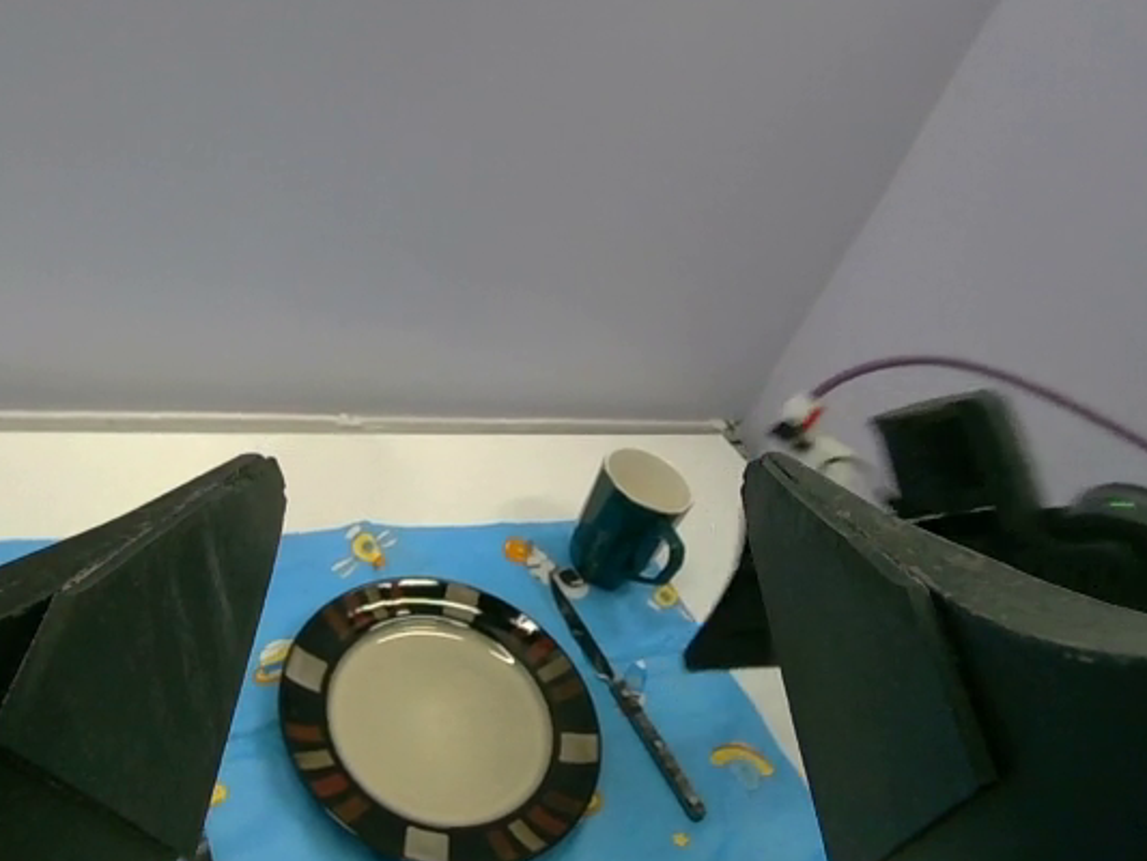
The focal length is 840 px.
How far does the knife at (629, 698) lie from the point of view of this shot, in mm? 647 millimetres
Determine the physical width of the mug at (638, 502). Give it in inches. 3.4 inches
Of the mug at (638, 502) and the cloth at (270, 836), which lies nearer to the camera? the cloth
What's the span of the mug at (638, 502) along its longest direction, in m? 0.120 metres
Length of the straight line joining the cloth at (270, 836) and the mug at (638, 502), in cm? 35.6 centimetres
